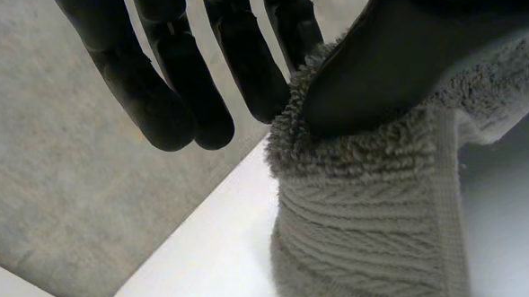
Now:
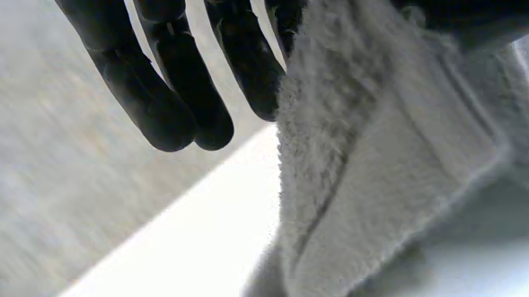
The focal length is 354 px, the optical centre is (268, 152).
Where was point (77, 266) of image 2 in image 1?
[139, 251]
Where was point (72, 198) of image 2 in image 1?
[124, 188]
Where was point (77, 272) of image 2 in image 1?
[139, 256]
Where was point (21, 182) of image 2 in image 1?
[76, 178]
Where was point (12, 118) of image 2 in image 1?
[58, 118]
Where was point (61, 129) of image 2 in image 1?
[104, 122]
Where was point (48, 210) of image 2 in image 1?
[105, 201]
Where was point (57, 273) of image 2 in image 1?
[121, 259]
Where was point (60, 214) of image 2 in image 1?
[116, 203]
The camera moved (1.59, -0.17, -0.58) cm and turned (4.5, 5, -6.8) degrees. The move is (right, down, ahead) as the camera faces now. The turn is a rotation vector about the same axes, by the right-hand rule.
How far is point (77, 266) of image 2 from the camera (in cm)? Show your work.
Match in image 1: (139, 251)
Lens distortion: small
With the camera's turn undone = (139, 251) rotated by (-4.5, -5, 6.8) degrees = (86, 267)
Disparity in x = 86 - 77 = 9 px, too small to triangulate
Depth by eye ≈ 52.3 cm
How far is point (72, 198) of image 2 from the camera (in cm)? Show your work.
Match in image 1: (124, 188)
Lens distortion: small
With the camera's turn undone = (124, 188) rotated by (-4.5, -5, 6.8) degrees = (80, 198)
Disparity in x = 80 - 72 = 8 px, too small to triangulate
Depth by eye ≈ 50.1 cm
